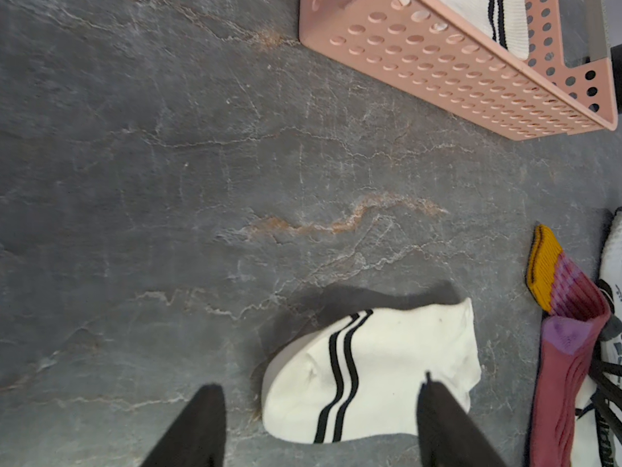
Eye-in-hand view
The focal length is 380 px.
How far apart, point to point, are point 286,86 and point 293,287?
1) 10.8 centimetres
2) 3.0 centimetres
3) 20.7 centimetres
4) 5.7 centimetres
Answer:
1
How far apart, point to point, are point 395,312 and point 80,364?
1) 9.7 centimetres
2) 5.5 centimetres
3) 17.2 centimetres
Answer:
3
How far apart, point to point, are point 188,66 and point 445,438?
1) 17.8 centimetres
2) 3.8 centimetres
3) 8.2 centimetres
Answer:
1
